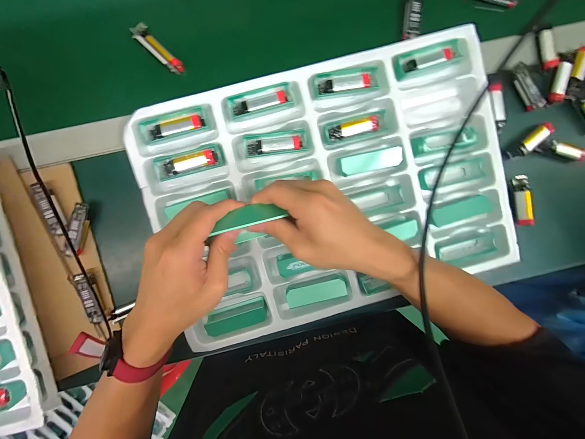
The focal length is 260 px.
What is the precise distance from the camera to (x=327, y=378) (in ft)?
0.828

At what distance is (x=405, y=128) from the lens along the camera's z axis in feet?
1.103

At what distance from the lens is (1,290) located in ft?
0.947

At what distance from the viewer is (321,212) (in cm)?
21.5

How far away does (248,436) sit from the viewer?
8.66 inches

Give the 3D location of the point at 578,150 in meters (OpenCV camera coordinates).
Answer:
(0.392, -0.095, 0.356)

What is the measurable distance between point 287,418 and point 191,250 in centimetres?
16.6

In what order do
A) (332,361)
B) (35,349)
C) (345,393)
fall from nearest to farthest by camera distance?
(345,393), (332,361), (35,349)

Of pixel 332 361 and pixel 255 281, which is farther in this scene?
pixel 255 281

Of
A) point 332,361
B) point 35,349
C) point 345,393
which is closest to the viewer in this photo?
point 345,393

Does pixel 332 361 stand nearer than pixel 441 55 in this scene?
Yes

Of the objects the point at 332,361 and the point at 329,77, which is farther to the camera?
the point at 329,77

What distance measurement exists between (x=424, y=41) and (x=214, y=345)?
470 millimetres

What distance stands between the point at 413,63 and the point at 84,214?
46.2 centimetres

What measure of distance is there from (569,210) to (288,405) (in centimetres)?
50.4

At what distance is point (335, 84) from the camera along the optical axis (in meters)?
0.330

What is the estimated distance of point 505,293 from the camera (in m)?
0.520

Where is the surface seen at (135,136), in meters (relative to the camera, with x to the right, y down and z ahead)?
(-0.192, -0.102, 0.319)

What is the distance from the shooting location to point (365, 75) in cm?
32.9

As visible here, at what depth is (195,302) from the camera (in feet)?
0.693

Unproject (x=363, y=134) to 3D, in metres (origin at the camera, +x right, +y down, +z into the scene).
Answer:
(0.093, -0.111, 0.339)

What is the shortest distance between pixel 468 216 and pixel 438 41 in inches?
8.90

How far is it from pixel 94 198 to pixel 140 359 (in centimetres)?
23.6
